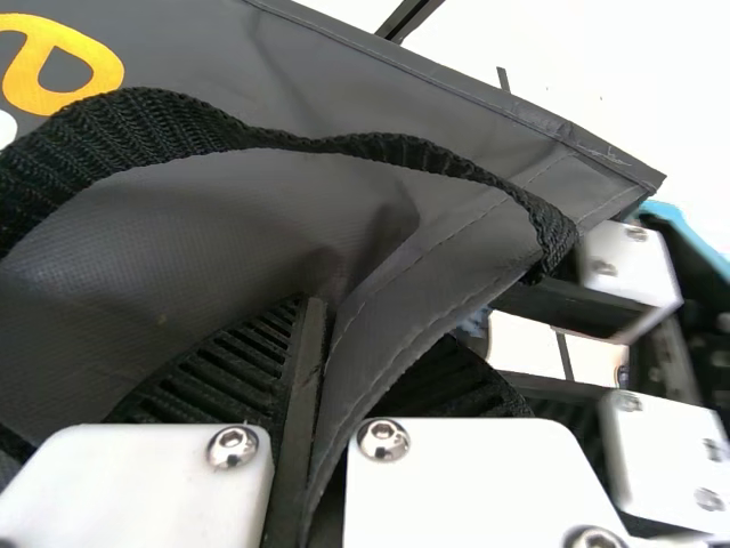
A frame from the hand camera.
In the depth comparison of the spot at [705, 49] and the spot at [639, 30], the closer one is the spot at [639, 30].
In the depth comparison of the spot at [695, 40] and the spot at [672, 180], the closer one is the spot at [695, 40].
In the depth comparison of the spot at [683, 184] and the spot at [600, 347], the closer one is the spot at [600, 347].
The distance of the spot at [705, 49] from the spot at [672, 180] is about 18 centimeters.
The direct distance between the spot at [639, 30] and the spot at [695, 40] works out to 12 centimeters.
